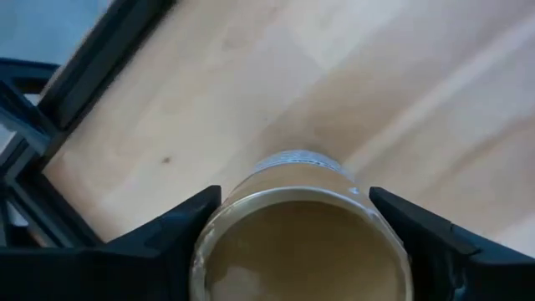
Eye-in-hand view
(1) How far would my fingertips travel in a straight line to get to the tan lid?
Solution: 0.027 m
